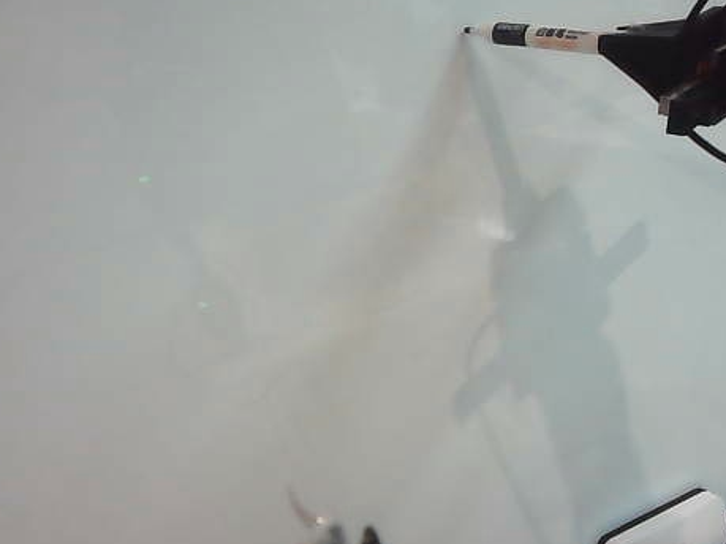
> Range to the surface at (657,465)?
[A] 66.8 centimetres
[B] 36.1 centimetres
A
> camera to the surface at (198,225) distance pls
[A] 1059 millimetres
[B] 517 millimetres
B
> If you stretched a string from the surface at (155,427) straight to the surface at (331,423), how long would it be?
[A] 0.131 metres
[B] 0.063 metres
A
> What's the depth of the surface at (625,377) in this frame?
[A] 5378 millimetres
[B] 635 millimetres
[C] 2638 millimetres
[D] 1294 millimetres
B
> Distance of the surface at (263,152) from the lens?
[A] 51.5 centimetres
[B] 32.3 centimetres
A
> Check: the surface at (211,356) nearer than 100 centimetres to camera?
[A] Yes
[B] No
A
